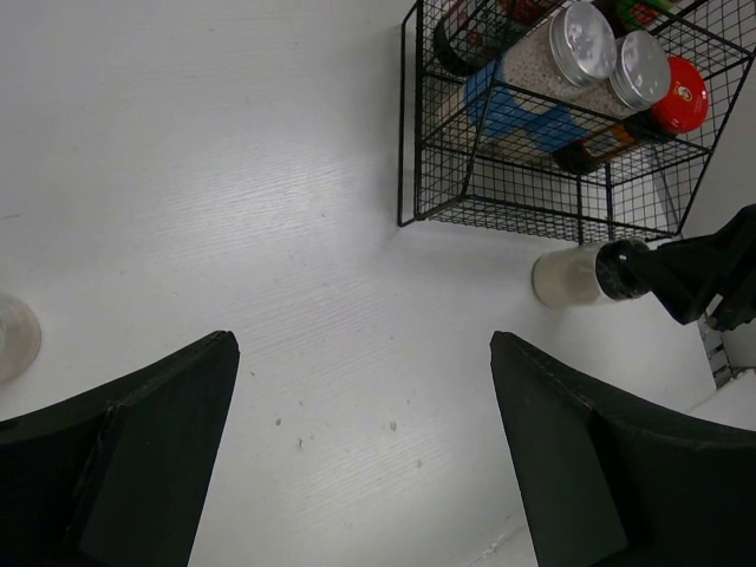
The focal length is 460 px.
Question: How far away along the pointing direction is the red-lidded dark jar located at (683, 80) from the gripper fingertips? Use a full sentence.
Answer: The approach-axis offset between the TCP and the red-lidded dark jar is 294 mm.

Question: which way to nudge the arm for the red-lidded dark jar, left or right
Use a full sentence.
Answer: To grasp the red-lidded dark jar, the jaws have to slide right.

